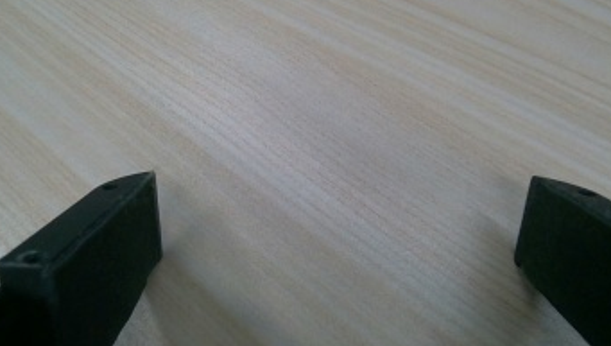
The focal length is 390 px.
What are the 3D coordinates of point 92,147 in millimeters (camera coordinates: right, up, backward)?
(-63, 7, -113)

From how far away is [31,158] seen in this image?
0.111 meters

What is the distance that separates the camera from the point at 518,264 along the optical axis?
100mm

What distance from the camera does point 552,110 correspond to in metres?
0.122

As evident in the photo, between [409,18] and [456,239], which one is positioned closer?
[456,239]

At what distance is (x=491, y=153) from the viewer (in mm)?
115

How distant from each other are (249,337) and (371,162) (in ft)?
0.186

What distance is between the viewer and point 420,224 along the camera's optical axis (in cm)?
10.5

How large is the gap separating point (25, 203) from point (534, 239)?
4.99 inches

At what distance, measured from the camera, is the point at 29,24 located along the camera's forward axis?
134mm

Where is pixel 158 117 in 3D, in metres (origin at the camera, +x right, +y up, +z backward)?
(-0.045, 0.017, -0.118)

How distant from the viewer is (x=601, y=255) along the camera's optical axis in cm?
6.6

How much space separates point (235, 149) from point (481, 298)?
7.6 centimetres

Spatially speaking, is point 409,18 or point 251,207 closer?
point 251,207

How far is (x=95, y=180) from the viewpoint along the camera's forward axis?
0.109 meters

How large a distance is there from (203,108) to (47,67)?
0.186 feet

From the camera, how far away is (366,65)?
128mm

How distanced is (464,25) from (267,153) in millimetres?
85

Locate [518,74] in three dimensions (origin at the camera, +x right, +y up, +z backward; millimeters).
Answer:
(70, 32, -127)

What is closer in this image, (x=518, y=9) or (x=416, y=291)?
(x=416, y=291)

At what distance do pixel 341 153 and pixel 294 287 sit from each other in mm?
40
